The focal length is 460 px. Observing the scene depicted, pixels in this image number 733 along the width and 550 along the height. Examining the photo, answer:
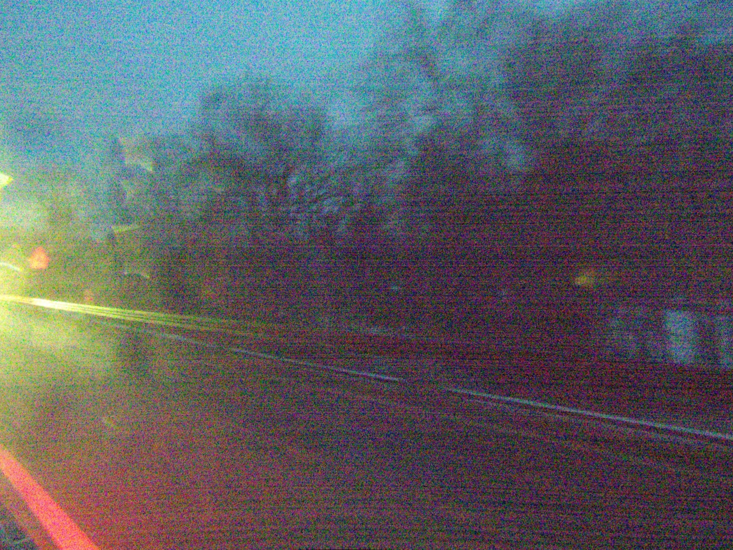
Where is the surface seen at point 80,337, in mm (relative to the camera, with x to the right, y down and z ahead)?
(-7936, 1674, 12376)

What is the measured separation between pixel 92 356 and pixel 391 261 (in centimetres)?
2280

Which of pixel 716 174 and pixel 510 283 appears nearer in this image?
pixel 716 174

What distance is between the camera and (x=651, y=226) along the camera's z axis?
1254 inches

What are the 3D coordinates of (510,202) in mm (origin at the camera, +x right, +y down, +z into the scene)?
(10384, -5067, 33416)

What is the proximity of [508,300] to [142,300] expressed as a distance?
37895mm

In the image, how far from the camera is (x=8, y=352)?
32.7 ft

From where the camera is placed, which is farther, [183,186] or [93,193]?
[93,193]

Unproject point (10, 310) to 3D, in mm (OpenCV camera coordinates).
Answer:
(-17623, 1741, 21926)

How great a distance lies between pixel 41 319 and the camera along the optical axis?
59.8 ft

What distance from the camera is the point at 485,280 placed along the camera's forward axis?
102 ft

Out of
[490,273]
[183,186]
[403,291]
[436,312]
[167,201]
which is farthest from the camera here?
[167,201]

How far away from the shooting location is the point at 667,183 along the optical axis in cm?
3129

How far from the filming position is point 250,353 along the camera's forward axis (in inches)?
960

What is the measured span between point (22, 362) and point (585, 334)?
27489 millimetres

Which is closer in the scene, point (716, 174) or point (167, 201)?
point (716, 174)

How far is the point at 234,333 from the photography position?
9.19 metres

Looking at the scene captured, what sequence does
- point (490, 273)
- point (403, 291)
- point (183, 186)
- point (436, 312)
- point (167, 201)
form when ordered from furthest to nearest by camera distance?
1. point (167, 201)
2. point (183, 186)
3. point (403, 291)
4. point (490, 273)
5. point (436, 312)

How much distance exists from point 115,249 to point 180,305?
1743 centimetres

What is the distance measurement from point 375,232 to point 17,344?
101ft

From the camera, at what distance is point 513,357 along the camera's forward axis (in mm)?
29935

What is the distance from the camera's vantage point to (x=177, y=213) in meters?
43.2

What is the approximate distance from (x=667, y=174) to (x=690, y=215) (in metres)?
3.03
